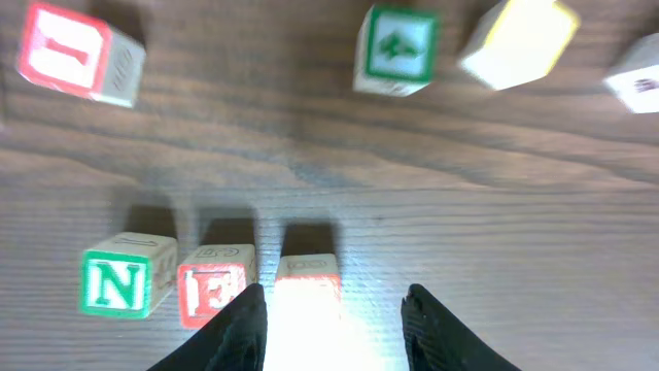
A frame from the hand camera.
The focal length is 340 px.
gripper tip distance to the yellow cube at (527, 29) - 14.3 centimeters
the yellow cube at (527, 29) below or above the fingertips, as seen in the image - above
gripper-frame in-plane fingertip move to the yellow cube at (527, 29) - 8.7 centimeters to the right; 7.0 centimeters up
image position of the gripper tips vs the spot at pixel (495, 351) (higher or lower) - higher
